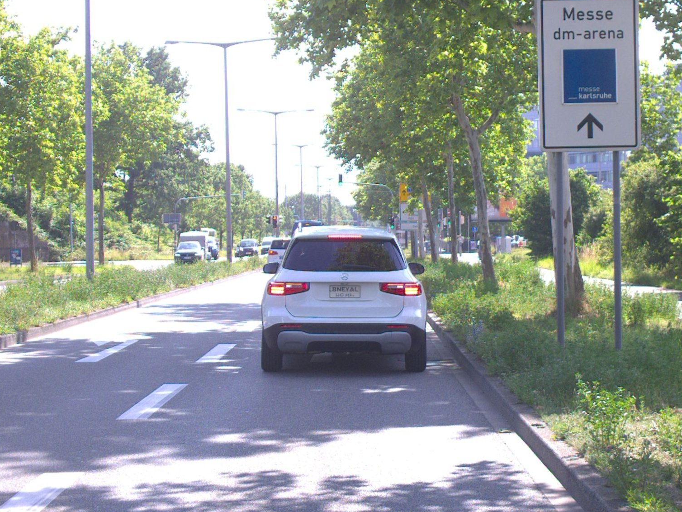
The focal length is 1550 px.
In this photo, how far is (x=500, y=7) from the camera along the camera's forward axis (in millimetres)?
25593

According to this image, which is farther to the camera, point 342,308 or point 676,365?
point 342,308

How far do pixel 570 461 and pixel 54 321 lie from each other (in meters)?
15.6

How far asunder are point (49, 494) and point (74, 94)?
4827 cm

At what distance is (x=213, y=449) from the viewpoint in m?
11.1

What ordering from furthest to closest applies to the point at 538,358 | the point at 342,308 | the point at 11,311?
the point at 11,311 → the point at 342,308 → the point at 538,358

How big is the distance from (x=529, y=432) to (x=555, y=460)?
4.59ft

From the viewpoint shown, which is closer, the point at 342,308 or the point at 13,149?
the point at 342,308

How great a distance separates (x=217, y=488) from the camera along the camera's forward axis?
9.22 meters

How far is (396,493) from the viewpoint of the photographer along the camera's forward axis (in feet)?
30.0

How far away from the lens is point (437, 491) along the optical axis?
9.14 meters

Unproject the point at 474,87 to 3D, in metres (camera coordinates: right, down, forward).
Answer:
(3.15, -3.95, 36.60)

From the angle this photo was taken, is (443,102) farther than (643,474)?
Yes

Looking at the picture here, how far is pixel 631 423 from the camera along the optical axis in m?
9.61

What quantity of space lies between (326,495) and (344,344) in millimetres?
7080

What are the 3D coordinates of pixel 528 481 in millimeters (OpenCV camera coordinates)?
(1154, 1381, 9535)

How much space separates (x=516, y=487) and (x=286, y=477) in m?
1.45

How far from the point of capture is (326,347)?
16164 millimetres

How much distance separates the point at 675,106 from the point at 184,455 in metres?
31.9

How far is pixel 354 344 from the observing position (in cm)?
1611

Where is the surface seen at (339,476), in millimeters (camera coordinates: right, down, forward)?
(-9, 1385, 9800)

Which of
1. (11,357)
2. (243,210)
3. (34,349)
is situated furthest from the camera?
(243,210)

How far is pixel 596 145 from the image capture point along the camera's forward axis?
17018mm
